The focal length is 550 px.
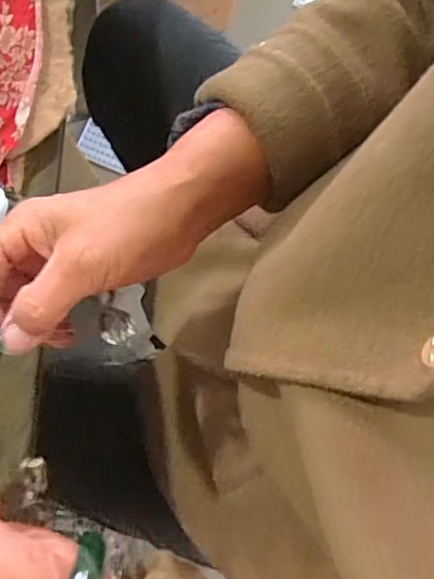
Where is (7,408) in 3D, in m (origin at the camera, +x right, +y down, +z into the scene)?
(-0.132, 0.074, 0.334)

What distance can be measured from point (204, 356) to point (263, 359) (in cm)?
15.2

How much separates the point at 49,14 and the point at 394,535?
35.7 centimetres

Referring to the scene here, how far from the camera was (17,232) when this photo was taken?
25.5 centimetres

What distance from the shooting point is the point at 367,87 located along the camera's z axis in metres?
0.293

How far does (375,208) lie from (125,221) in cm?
10.8

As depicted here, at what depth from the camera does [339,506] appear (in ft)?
0.707

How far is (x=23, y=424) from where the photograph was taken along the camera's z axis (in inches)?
13.19

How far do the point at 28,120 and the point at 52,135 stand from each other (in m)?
0.020

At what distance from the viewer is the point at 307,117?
0.927 ft

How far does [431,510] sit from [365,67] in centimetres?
20.8

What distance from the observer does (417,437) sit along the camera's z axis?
21.8 centimetres

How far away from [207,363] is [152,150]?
280 millimetres

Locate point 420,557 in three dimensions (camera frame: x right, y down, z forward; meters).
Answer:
(0.062, 0.085, 0.199)

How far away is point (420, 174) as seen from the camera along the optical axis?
0.211 metres

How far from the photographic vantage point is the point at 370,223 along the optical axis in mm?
225

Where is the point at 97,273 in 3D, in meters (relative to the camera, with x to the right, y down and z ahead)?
(-0.056, -0.008, 0.249)

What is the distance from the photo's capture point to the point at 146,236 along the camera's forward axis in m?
0.257
